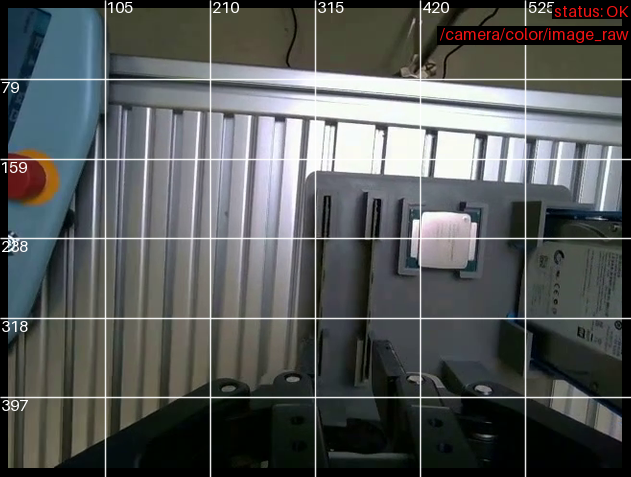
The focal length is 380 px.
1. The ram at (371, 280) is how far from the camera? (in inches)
about 11.4 inches
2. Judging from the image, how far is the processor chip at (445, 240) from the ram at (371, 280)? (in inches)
about 2.5 inches
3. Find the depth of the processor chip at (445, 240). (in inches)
about 11.0 inches
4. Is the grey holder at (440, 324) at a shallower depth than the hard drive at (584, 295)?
no
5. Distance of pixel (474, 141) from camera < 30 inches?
yes
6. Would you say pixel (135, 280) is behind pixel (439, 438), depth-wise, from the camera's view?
yes
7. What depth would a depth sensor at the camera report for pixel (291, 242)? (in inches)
about 11.9 inches
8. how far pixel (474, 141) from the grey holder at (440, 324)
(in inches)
about 5.8 inches
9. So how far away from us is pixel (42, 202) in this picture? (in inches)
about 10.0 inches
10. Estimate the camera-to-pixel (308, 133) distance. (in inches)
about 11.6 inches
